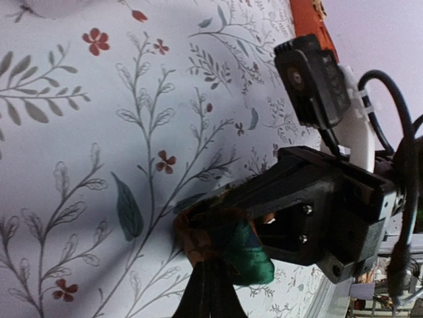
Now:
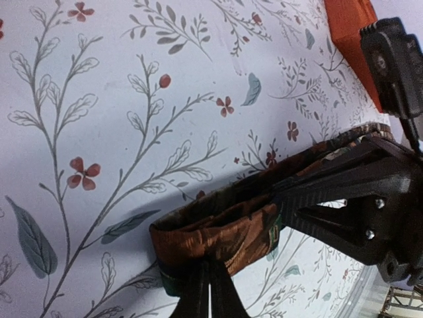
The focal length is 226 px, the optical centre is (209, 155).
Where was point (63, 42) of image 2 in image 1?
[152, 67]
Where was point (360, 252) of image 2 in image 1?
moved
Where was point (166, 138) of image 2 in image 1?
[210, 145]
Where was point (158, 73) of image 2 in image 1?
[205, 101]
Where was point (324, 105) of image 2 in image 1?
[295, 133]
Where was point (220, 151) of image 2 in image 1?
[237, 158]
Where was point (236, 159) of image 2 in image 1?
[245, 166]
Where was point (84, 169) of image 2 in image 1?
[167, 159]
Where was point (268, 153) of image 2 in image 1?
[262, 164]
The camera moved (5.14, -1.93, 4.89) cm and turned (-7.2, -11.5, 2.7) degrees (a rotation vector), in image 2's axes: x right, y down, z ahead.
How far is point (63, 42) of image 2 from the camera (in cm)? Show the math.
Match in image 1: (152, 67)
Lens distortion: too large to triangulate
Depth by eye ≈ 7.6 cm
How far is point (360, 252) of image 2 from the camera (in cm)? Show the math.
Match in image 1: it moved, so can't triangulate
Depth by eye ≈ 10.4 cm
